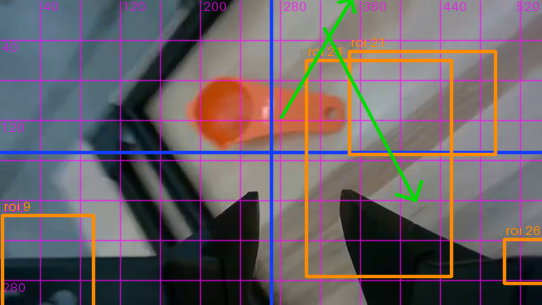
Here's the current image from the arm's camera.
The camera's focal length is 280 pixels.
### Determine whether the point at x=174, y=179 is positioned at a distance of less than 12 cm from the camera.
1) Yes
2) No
2)

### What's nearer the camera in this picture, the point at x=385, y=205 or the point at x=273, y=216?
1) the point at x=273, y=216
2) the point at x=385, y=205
2)

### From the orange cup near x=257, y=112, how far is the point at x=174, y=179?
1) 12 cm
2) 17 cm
1)

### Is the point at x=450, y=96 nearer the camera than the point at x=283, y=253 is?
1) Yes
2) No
1)

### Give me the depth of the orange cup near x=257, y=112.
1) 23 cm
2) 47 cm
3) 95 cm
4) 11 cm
1)

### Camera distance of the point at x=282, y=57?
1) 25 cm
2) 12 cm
1)

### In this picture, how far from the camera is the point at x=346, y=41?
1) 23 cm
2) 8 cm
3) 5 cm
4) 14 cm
1)

